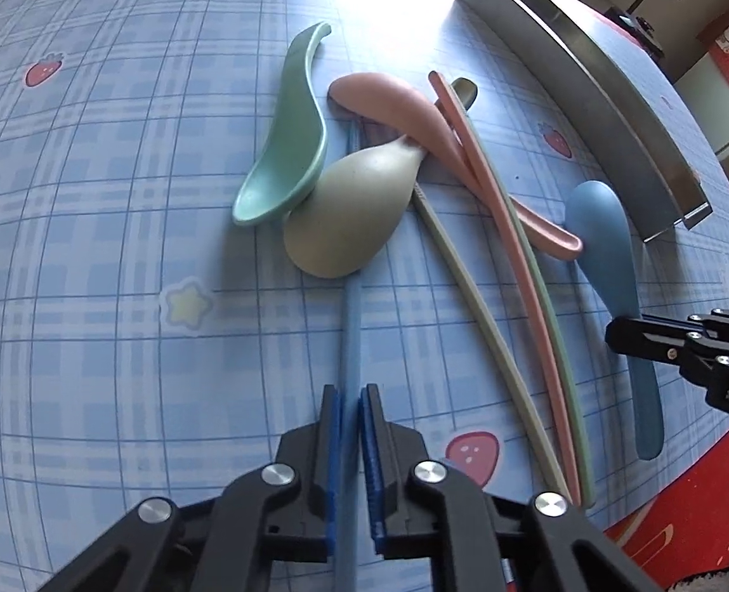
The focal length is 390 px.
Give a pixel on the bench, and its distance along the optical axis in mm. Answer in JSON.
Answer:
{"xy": [58, 214], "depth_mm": 120}

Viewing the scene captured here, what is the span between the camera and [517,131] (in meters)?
0.218

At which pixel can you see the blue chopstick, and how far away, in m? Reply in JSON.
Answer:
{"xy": [348, 334], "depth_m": 0.141}

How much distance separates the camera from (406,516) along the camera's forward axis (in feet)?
0.236

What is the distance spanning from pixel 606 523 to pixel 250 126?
0.260m

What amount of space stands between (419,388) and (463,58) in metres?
0.226

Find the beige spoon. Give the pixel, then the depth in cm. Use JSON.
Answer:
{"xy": [344, 214], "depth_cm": 13.9}

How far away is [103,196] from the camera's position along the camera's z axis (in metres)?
0.129

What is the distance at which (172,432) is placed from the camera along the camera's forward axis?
111 mm

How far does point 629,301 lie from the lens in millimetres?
165

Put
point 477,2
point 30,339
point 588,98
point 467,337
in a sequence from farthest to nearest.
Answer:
point 477,2, point 588,98, point 467,337, point 30,339

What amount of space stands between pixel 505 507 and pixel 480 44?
1.007 ft

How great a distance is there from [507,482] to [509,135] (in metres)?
0.190

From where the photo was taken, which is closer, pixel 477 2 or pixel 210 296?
pixel 210 296

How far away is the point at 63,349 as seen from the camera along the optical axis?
0.350 ft

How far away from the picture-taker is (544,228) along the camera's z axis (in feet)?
0.582

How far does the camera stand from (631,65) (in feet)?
1.316

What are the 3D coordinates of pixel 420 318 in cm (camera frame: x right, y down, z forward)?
(2.2, 0.9, 15.2)

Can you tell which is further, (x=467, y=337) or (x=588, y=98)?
(x=588, y=98)

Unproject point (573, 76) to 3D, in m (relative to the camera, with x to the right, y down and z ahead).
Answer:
(0.155, -0.160, 0.223)
